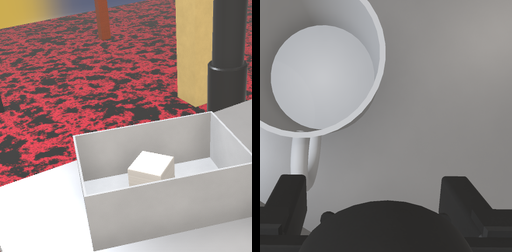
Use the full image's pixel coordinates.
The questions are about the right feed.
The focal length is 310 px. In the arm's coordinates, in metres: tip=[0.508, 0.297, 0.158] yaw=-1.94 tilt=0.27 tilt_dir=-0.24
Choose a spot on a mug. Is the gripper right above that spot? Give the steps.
Mug: at (302, 68)
Where the gripper would land: (369, 165)
Error right in the image: about -0.054 m
Error up in the image: about 0.077 m
Image right, in the arm's axes = (cos(yaw), sin(yaw)) = (cos(-1.94), sin(-1.94)) = (-0.361, -0.933)
Image up, in the arm's axes = (-sin(yaw), cos(yaw)) = (0.933, -0.361)
Move = error right * image right + error up * image up = -0.054 * (-0.361, -0.933) + 0.077 * (0.933, -0.361) = (0.091, 0.023) m
Goal = tip + move = (0.508, 0.297) + (0.091, 0.023) = (0.599, 0.320) m
Distance to move = sqrt(0.091^2 + 0.023^2) = 0.094 m
Lined up (within 0.02 m)? 0.094 >= 0.02, so no
